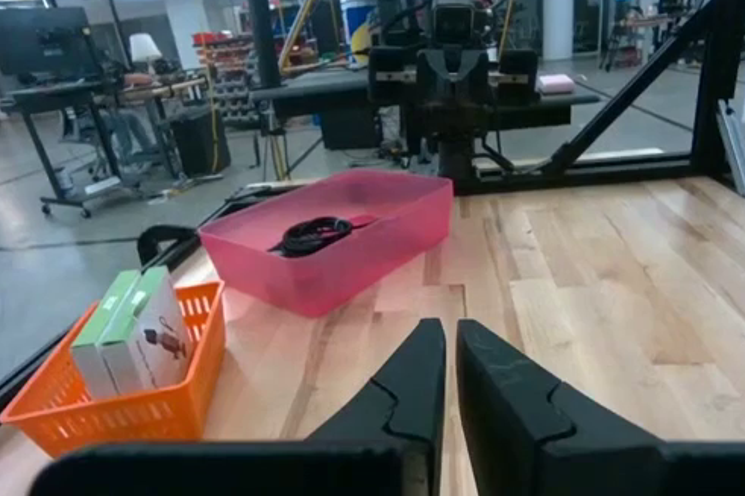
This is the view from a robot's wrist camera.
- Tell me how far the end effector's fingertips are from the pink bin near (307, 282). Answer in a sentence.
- Right now, the pink bin is 34.4 cm from the gripper tips.
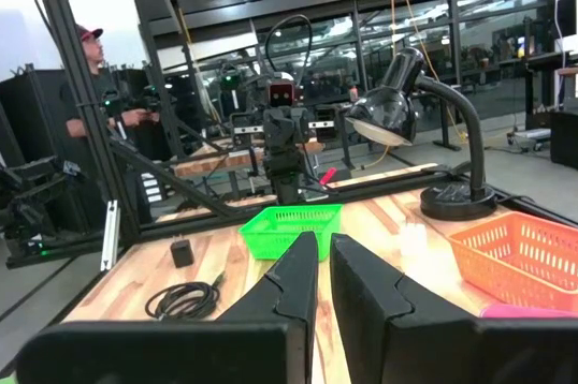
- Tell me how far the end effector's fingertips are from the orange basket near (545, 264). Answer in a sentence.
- Right now, the orange basket is 41.6 cm from the gripper tips.
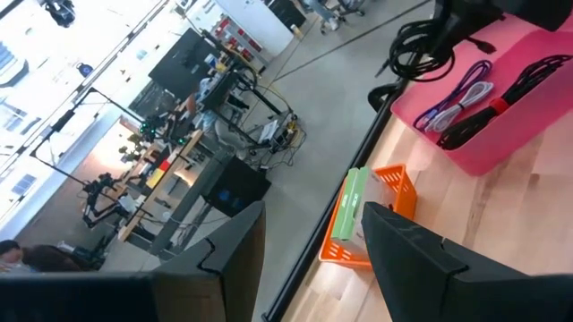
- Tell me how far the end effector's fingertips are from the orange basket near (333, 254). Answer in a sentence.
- Right now, the orange basket is 36.0 cm from the gripper tips.
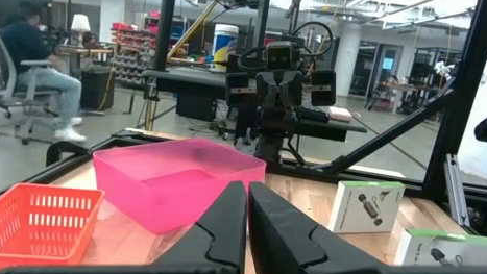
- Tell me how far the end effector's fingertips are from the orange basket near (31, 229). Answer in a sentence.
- Right now, the orange basket is 42.2 cm from the gripper tips.
